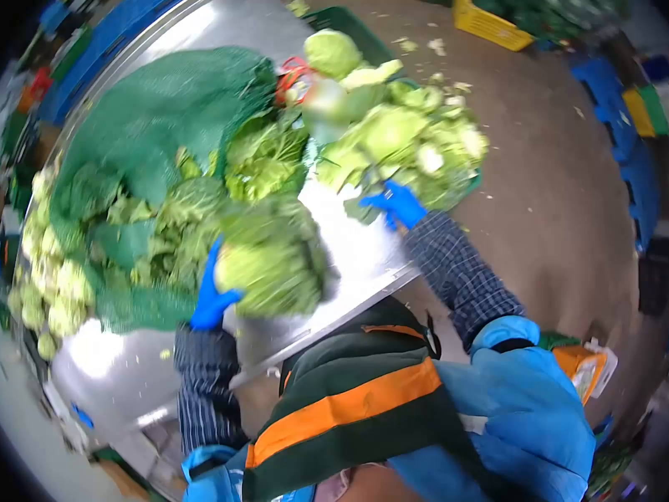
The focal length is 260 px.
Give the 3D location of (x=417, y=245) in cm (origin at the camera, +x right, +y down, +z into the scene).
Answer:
(13.8, -1.0, 41.3)

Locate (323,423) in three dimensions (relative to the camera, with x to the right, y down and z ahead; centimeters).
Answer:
(-1.3, 16.0, 20.0)

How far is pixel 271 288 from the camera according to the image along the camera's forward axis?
36.2 centimetres

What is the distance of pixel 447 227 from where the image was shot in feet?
1.317

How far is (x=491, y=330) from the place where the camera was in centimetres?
26.7

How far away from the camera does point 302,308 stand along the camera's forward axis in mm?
422

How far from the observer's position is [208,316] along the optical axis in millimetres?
362

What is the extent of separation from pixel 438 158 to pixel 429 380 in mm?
442

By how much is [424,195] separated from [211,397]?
0.541 metres

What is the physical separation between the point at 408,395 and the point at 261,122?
54.1cm

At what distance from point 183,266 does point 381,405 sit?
46.6 cm

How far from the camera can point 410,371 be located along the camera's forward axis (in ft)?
0.770

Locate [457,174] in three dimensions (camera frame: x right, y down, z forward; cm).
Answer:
(25.3, -16.1, 47.5)

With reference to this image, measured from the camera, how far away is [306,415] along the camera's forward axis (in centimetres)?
22.2

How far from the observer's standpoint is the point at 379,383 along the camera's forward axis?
23.2 cm

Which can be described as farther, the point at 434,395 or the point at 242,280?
the point at 242,280

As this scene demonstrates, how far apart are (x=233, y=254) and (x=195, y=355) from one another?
17.0cm

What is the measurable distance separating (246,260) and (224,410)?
0.243 m

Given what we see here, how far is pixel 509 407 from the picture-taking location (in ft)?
0.450
